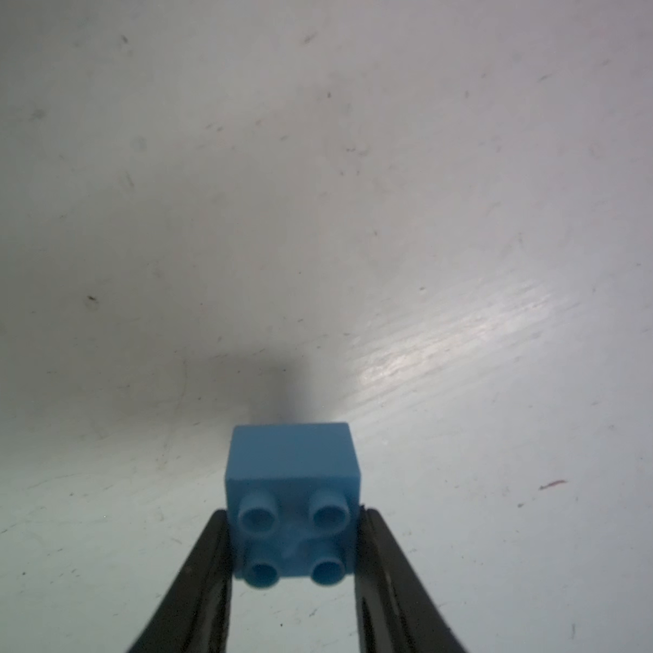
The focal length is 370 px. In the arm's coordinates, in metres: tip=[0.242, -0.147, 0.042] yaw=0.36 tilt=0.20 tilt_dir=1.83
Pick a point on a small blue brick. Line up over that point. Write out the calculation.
Small blue brick: pixel (293, 486)
Spot straight below the gripper: (298, 529)
Gap right in the image ~ -0.001 m
Gap up in the image ~ 0.017 m
Image right, in the arm's axes = (cos(yaw), sin(yaw)) = (cos(0.36), sin(0.36)) = (0.936, 0.352)
Image up, in the arm's axes = (-sin(yaw), cos(yaw)) = (-0.352, 0.936)
Move = gap right * image right + gap up * image up = -0.001 * (0.936, 0.352) + 0.017 * (-0.352, 0.936) = (-0.007, 0.016) m
Goal = tip + move = (0.242, -0.147) + (-0.007, 0.016) = (0.235, -0.131) m
Length of the move = sqrt((-0.007)**2 + 0.016**2) = 0.017 m
Lined up to begin with (within 0.02 m)? 0.017 < 0.02, so yes
